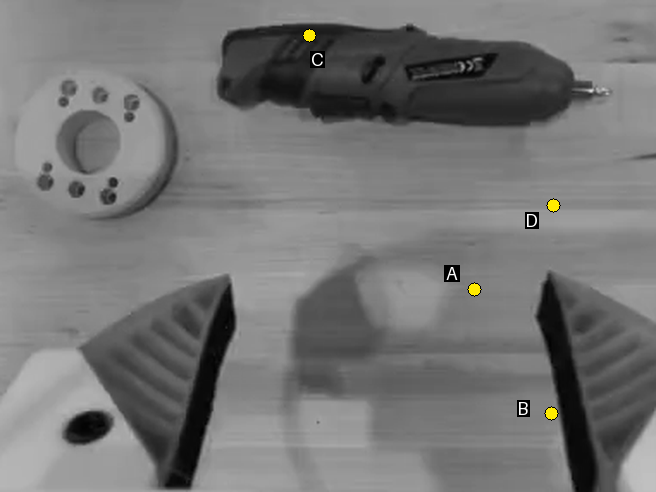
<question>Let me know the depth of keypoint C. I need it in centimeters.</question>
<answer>36.4 cm</answer>
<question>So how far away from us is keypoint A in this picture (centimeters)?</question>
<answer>38.2 cm</answer>
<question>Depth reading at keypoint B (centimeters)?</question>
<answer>37.4 cm</answer>
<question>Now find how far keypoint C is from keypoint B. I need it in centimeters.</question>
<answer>26.8 cm</answer>
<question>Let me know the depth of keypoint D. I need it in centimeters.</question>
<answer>38.1 cm</answer>
